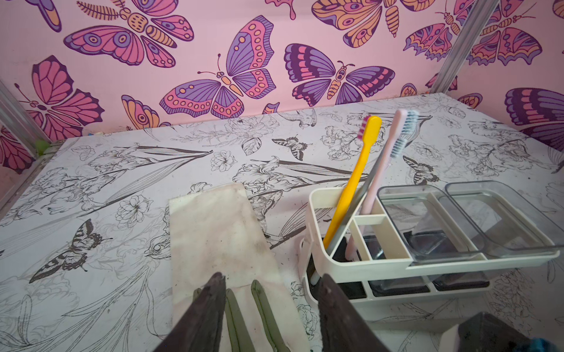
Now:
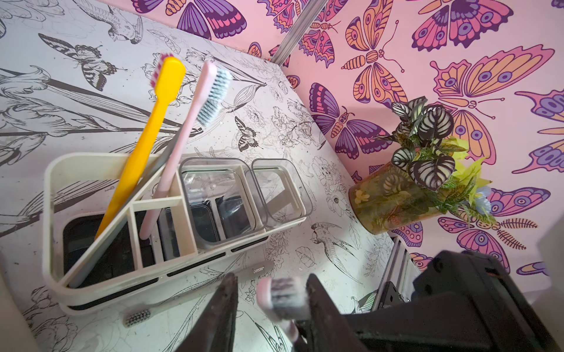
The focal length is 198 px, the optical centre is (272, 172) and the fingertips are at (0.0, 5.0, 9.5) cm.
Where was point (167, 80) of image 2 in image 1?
[370, 131]
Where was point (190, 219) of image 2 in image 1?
[398, 232]
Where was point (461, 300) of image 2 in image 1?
out of view
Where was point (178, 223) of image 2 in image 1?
[384, 238]
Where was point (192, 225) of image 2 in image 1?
[400, 238]
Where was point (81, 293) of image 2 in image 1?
[340, 265]
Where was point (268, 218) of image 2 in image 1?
[487, 246]
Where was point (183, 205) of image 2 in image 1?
[388, 221]
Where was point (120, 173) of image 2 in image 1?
[337, 202]
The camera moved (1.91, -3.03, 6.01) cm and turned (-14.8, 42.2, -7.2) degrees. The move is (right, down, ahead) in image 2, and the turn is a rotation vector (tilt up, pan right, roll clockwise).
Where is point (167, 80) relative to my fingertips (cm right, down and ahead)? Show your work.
In image 1: (370, 131)
Lens distortion: small
With the camera's turn undone = (370, 131) rotated by (14.8, -42.2, 7.2) degrees = (225, 81)
Disparity in x = 225 - 167 = 58 px
Pixels from centre = 225 - 272 = -47 px
Depth = (focal length * move right - pixels from centre * move ahead) / disparity = (198 * 1.91 - (-47) * 6.01) / 58 = (378.18 - (-282.47)) / 58 = 660.65 / 58 = 11.4 cm
Right of the camera ~ -6.0 cm
Down from the camera ~ -5.0 cm
Offset = (right, down, depth) - fingertips = (-6.0, -5.0, 11.4) - (0.0, 5.0, 9.5) = (-6.0, -10.0, 1.9) cm
Would closing now pinch that exact spot? no
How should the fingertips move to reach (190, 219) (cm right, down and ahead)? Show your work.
In image 1: (398, 232)
Lens distortion: small
With the camera's turn undone = (398, 232) rotated by (14.8, -42.2, 7.2) degrees = (232, 177)
Disparity in x = 232 - 190 = 42 px
Pixels from centre = 232 - 272 = -40 px
Depth = (focal length * move right - pixels from centre * move ahead) / disparity = (198 * 1.91 - (-40) * 6.01) / 42 = (378.18 - (-240.4)) / 42 = 618.58 / 42 = 14.7 cm
Right of the camera ~ -6.1 cm
Down from the camera ~ 3.3 cm
Offset = (right, down, depth) - fingertips = (-6.1, 3.3, 14.7) - (0.0, 5.0, 9.5) = (-6.1, -1.7, 5.2) cm
Would closing now pinch that exact spot? no
